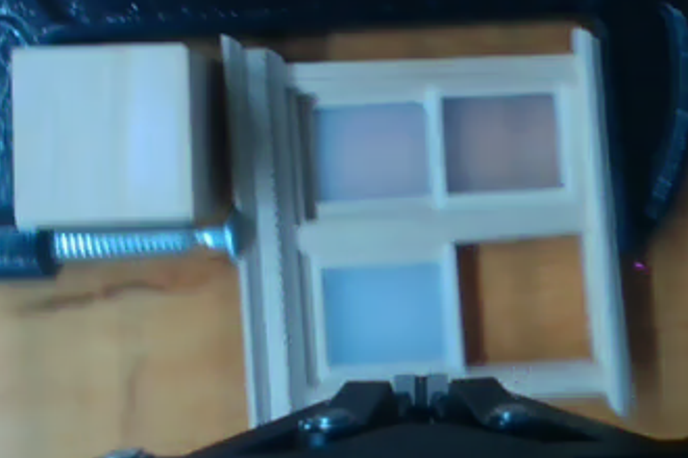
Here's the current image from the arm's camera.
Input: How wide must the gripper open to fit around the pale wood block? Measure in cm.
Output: 7.4 cm
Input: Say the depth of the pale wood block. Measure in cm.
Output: 32.8 cm
